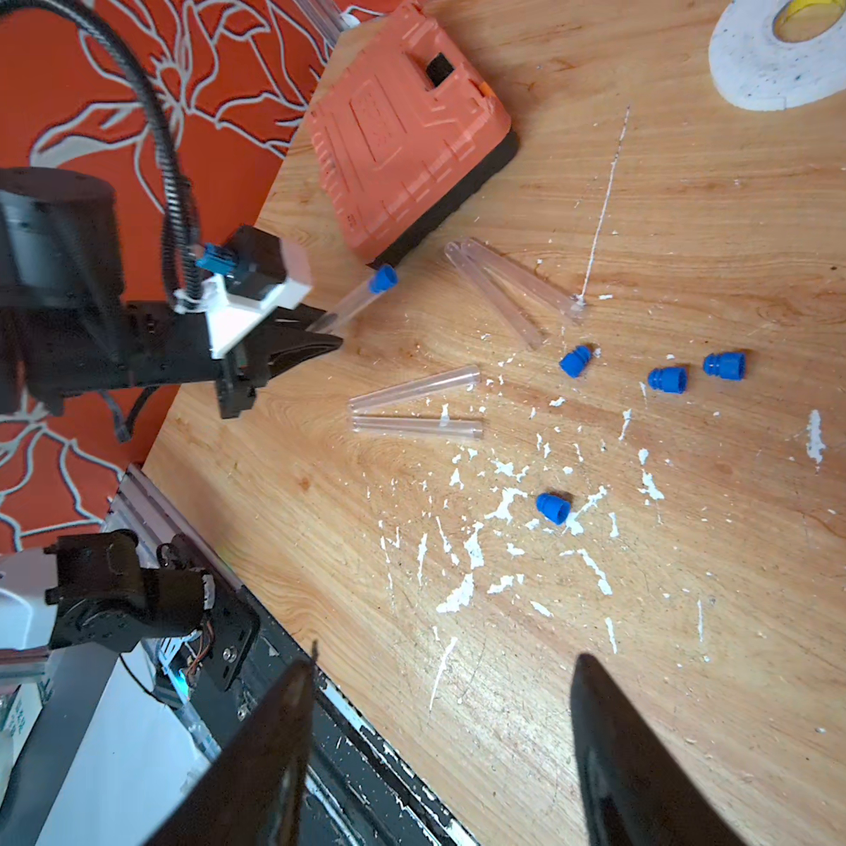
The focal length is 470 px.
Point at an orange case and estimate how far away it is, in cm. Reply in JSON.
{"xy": [413, 139], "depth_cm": 46.8}
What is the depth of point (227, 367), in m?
0.349
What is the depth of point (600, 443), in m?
0.332
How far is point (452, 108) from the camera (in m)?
0.448
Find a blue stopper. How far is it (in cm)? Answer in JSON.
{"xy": [554, 506], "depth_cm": 32.4}
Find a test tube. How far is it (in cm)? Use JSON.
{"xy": [526, 330], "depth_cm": 39.1}
